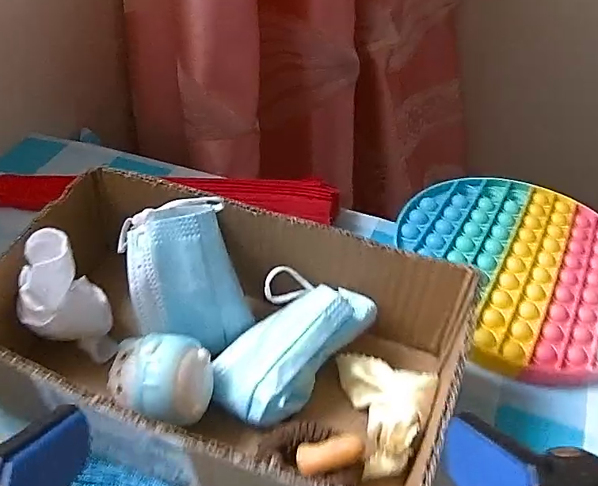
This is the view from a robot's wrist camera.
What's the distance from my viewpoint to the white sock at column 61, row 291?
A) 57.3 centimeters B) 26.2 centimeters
B
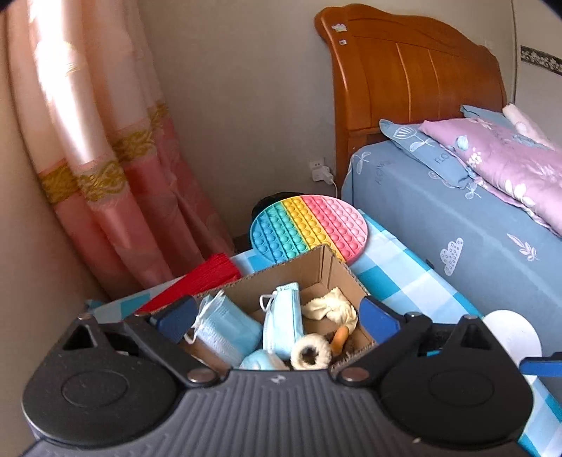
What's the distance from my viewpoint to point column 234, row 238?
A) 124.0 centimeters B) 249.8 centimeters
A
